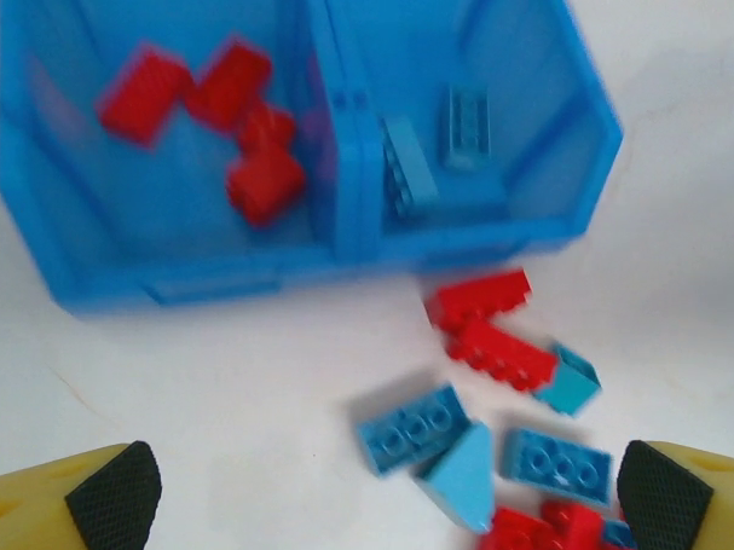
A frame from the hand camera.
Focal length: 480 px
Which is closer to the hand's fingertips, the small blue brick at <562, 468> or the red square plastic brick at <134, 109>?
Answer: small blue brick
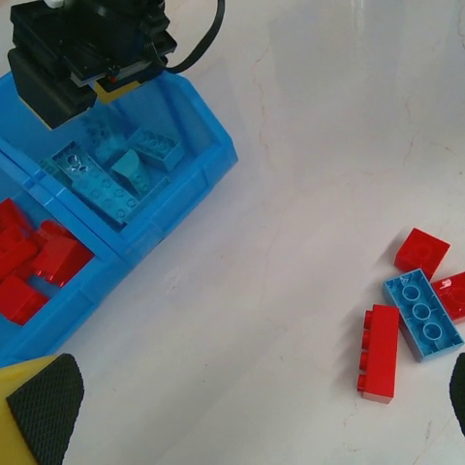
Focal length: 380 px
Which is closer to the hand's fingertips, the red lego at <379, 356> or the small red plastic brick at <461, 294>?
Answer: red lego
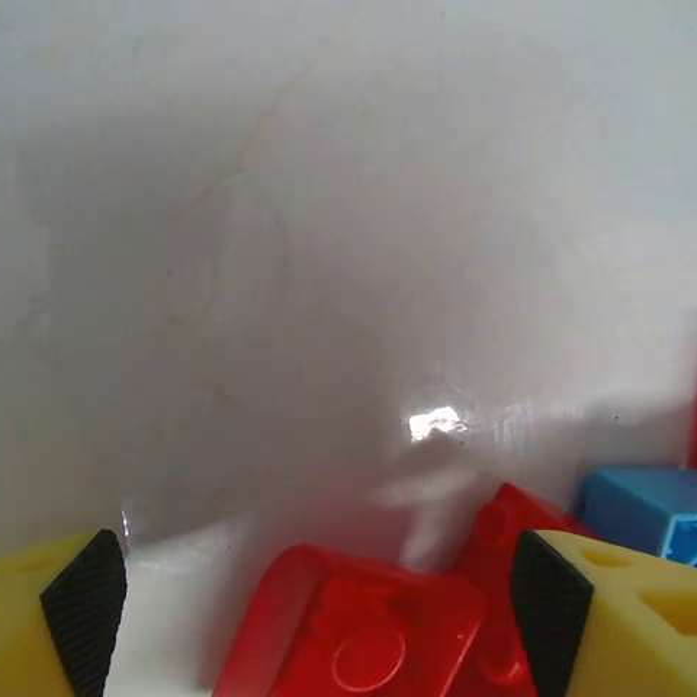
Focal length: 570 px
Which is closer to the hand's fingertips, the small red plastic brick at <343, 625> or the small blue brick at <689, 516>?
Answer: small red plastic brick
